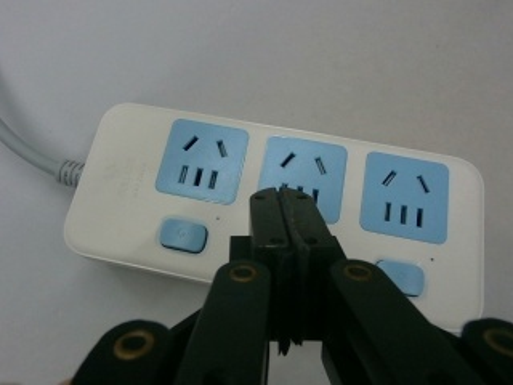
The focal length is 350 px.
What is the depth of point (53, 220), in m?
0.174
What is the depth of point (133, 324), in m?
0.060
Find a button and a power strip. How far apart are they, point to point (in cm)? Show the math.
Button: at (183, 233), depth ≈ 14.0 cm
Power strip: at (178, 167), depth ≈ 15.0 cm
Gap across the image ≈ 2.7 cm
Depth gap = 15.0 − 14.0 = 1.0 cm
Total distance = √(gap across the image² + depth gap²) = √(2.7² + 1.0²) = 2.9 cm
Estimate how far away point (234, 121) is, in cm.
15.5
